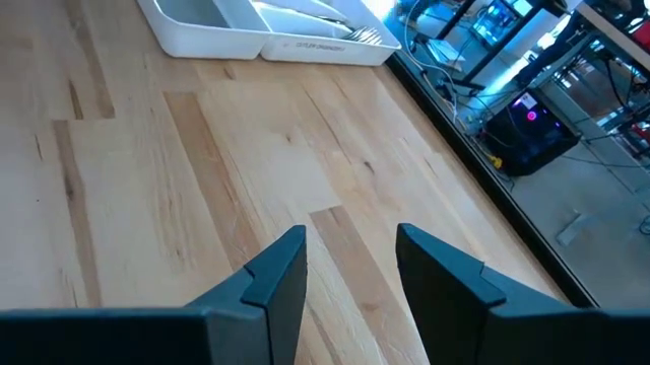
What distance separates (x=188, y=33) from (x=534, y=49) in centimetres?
312.7

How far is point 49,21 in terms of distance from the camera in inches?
11.65

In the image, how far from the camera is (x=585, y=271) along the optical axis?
2.18 m

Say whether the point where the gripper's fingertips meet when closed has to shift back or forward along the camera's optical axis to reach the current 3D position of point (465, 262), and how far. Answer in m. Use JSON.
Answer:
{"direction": "back", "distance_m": 0.033}

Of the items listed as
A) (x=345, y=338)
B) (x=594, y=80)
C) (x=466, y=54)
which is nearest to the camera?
(x=345, y=338)

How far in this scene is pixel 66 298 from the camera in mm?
188

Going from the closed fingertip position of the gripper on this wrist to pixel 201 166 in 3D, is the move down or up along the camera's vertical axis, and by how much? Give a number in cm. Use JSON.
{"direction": "up", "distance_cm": 3.3}

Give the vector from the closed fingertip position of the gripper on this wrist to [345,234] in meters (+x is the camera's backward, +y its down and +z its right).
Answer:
(-0.207, 0.031, 0.009)

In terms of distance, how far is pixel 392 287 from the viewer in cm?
30.5

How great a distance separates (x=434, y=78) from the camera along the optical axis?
2.77 meters

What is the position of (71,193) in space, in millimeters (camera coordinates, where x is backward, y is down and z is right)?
(-221, 7, -172)

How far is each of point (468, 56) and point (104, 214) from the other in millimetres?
3453

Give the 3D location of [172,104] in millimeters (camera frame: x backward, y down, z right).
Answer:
(-307, -74, -143)

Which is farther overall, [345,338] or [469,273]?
[345,338]

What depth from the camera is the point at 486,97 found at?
2.95 meters

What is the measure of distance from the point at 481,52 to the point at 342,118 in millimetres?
3392

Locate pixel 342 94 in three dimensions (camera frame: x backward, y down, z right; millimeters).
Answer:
(-464, -125, 25)

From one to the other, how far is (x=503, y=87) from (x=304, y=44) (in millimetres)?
2991

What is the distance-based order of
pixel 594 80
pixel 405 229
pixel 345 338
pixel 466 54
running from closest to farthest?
1. pixel 405 229
2. pixel 345 338
3. pixel 594 80
4. pixel 466 54

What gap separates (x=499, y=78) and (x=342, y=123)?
3.02m

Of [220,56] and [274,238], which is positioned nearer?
[274,238]

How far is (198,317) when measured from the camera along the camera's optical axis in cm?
3.4

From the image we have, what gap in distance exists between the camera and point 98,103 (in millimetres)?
271

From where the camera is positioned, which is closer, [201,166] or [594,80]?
[201,166]

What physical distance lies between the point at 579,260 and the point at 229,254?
107.25 inches

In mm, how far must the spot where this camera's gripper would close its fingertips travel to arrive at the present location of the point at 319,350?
167

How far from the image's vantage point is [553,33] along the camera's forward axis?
2530mm
